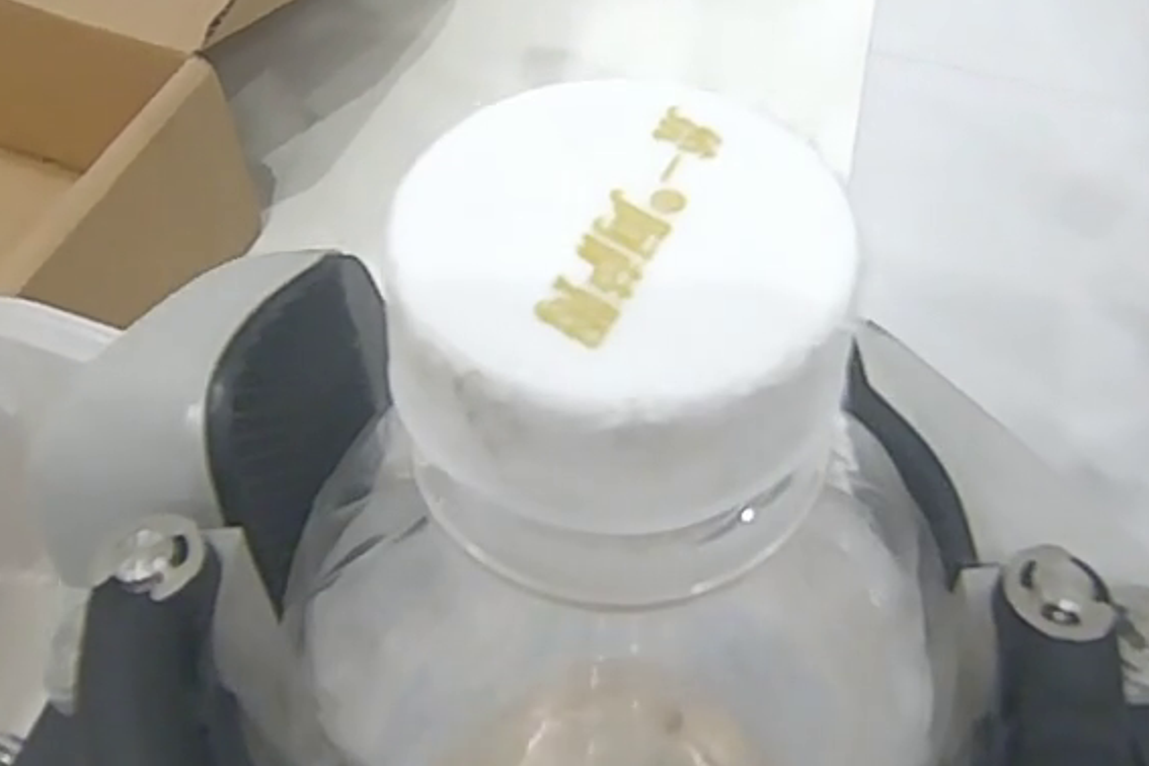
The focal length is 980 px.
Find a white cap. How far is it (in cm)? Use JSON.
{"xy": [621, 278], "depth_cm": 7.8}
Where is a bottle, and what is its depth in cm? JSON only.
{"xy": [621, 649], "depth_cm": 8.9}
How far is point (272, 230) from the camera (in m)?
0.308
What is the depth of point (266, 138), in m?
0.331
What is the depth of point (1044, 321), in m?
1.189
